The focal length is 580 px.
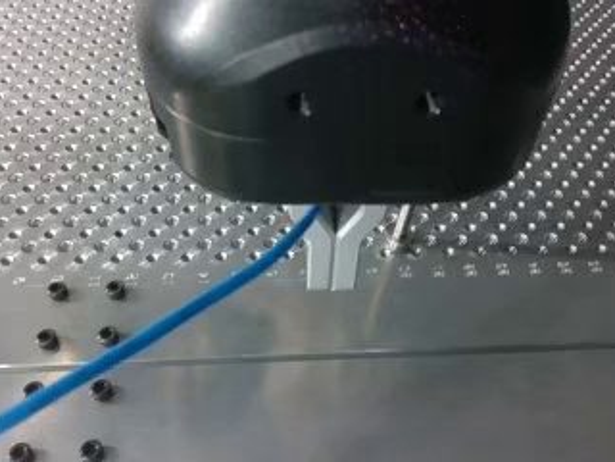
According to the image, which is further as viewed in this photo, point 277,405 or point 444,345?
point 444,345

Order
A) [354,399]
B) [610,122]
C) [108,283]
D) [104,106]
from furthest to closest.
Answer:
[610,122]
[104,106]
[108,283]
[354,399]

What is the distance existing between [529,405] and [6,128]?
37.5 cm

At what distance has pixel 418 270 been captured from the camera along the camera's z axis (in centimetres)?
35.2

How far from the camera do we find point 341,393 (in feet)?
0.954

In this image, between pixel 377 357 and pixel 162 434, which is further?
pixel 377 357

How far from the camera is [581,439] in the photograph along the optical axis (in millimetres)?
287

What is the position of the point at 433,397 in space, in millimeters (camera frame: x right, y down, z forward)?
(63, 84, 294)

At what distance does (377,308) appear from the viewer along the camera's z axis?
32.9 centimetres

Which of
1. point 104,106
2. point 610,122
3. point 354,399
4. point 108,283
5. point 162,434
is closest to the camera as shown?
point 162,434

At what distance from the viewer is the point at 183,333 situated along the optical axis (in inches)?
12.01

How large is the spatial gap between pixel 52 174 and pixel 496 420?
304 mm

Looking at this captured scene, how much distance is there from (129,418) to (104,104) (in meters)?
0.253

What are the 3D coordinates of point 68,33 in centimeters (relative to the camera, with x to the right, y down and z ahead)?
(-20.3, -16.7, 49.7)

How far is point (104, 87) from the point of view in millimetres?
449

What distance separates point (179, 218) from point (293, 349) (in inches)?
4.53

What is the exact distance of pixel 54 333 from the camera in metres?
0.292

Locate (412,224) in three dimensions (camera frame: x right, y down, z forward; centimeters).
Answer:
(6.7, -0.4, 37.8)

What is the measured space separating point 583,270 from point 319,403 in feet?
0.625

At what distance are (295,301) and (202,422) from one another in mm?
86

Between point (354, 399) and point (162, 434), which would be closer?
point (162, 434)

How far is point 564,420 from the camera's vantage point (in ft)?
0.962

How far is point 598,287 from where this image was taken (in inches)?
14.05
